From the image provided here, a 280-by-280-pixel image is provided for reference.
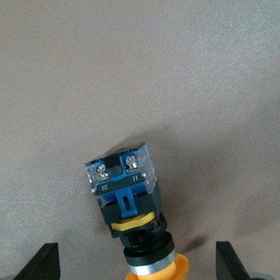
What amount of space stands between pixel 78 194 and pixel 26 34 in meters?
0.106

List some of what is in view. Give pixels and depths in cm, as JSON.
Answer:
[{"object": "yellow-capped button", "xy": [130, 211], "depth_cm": 13.9}]

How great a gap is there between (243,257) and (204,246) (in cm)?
2.6

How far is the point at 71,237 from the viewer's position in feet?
0.595

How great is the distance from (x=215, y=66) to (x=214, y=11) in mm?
32

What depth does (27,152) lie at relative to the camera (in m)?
0.180

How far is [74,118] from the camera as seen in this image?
17.4 cm

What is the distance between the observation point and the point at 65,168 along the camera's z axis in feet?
0.583

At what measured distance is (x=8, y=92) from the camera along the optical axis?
17.8 cm

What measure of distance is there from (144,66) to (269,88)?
7.6cm

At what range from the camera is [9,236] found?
18.7 centimetres

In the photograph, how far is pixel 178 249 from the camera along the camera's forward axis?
6.82 inches

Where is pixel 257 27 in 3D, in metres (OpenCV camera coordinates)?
(0.069, -0.066, 0.156)

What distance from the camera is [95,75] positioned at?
170 millimetres

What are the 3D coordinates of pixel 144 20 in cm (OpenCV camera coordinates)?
(0.3, -7.1, 16.4)

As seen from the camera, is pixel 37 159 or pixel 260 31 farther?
pixel 37 159

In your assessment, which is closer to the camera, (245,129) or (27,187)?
(245,129)
